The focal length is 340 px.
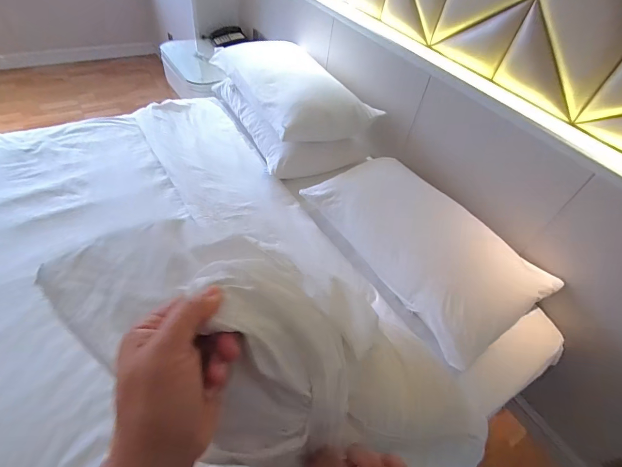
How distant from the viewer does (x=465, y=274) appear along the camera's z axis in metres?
0.95

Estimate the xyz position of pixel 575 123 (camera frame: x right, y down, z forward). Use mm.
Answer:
(794, -329, 1011)

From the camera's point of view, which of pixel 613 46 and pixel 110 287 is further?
pixel 613 46

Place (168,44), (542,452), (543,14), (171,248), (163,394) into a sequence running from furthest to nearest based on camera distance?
(168,44)
(542,452)
(543,14)
(171,248)
(163,394)

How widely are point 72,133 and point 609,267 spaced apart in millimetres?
2146

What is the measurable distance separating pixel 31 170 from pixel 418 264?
4.621 ft

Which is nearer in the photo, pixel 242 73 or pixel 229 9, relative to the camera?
pixel 242 73

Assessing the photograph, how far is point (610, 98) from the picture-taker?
3.046 feet

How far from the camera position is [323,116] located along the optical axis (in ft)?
4.19

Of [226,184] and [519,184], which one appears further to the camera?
[226,184]

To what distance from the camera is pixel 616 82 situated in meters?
0.90

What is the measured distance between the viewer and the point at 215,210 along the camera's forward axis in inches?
46.72

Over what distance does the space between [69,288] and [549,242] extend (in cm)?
130.2

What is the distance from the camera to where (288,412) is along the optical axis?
0.33 m

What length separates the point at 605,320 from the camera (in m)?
1.17

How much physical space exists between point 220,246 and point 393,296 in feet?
2.69

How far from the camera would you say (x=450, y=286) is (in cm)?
94.8

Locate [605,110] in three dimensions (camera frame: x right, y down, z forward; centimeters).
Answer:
(83.0, -34.6, 95.0)

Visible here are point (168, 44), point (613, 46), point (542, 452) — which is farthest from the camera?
point (168, 44)

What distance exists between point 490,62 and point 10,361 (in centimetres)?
163.4

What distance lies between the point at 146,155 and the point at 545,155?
1448mm

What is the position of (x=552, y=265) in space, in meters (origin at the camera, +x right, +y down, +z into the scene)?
(0.850, 0.113, 1.184)

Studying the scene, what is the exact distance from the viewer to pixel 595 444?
46.37 inches
